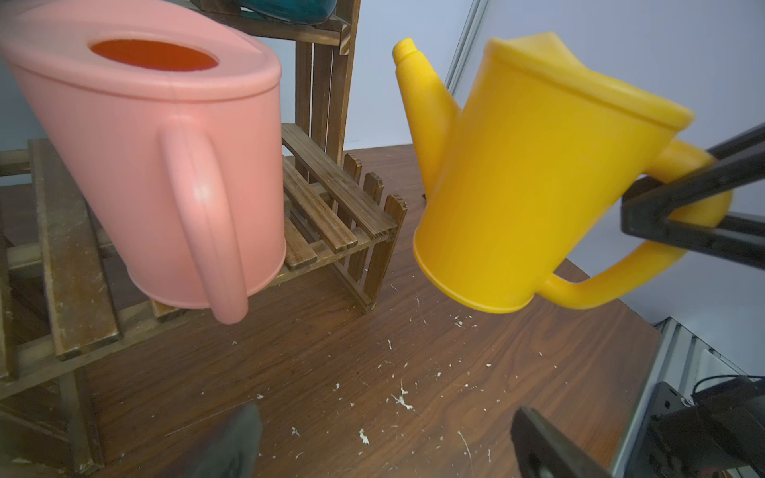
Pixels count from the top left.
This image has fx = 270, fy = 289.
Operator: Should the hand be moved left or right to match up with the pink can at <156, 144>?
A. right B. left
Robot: B
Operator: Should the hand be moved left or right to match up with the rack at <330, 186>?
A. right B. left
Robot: B
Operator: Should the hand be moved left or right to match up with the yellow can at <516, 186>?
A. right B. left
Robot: A
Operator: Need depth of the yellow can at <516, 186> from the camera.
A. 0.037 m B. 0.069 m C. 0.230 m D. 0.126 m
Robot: D
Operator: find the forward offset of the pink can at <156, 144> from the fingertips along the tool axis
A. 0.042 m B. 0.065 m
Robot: A
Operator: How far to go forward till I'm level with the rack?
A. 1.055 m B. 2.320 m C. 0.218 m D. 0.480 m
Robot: C
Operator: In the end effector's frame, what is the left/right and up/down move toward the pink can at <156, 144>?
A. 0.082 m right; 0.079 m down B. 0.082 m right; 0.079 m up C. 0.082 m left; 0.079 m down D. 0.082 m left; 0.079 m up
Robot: D
